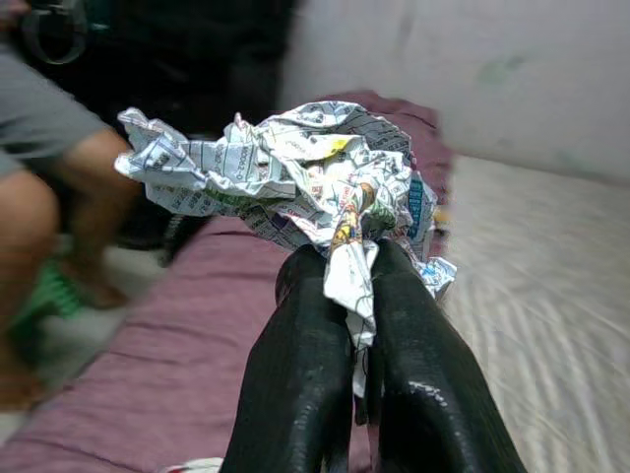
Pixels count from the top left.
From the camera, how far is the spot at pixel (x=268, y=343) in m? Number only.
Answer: 0.063
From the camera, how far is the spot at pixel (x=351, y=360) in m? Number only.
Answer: 0.063
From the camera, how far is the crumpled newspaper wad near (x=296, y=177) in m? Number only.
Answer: 0.094
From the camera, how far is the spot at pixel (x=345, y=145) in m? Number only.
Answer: 0.109
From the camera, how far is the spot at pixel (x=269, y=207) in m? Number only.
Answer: 0.096
